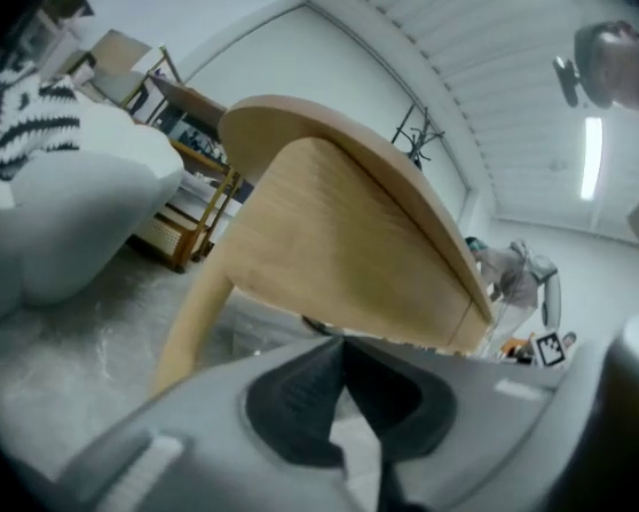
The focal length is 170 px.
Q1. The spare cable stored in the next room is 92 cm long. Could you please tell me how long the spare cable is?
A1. The spare cable is 92 cm long.

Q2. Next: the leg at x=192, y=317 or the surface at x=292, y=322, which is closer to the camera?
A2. The leg at x=192, y=317.

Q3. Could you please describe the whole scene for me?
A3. A light wooden piece of furniture with a rounded edge stands out in the middle of the view, just beyond the dark gripper jaws. To the left are a large pale rounded piece with a black-and-white patterned cloth and some wooden shelving, while part of a person's face shows at the upper right. The room has white walls, a ribbed white ceiling with a bright strip light, and a grey floor.

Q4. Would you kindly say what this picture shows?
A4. It shows a wide-angle view from a gripper facing a light wooden piece of furniture in a white-walled room.

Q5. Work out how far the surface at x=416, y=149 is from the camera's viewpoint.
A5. 101.2 cm.

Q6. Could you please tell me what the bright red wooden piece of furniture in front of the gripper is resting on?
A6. It's light tan wood, not red.

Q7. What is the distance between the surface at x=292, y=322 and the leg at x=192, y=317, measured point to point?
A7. 72.2 cm.

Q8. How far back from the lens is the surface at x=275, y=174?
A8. 10.1 cm.

